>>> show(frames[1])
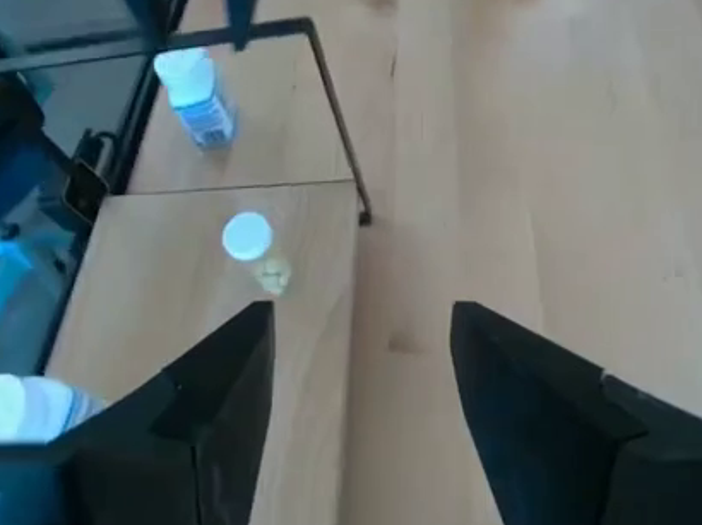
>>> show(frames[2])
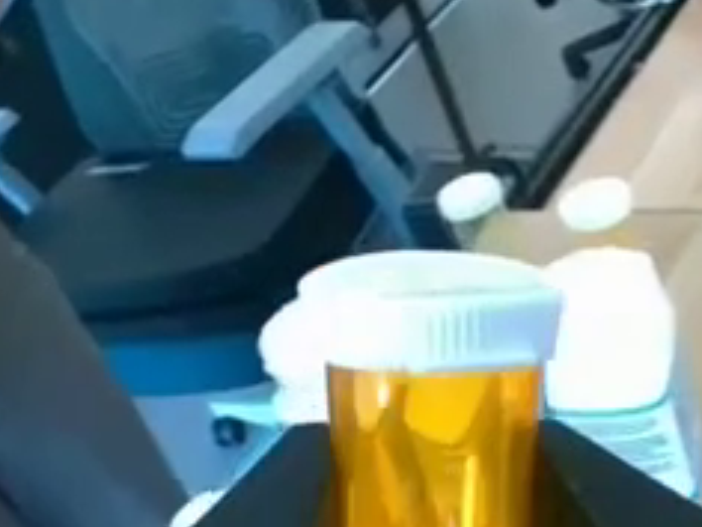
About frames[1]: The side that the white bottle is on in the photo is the left.
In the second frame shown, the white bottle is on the right.
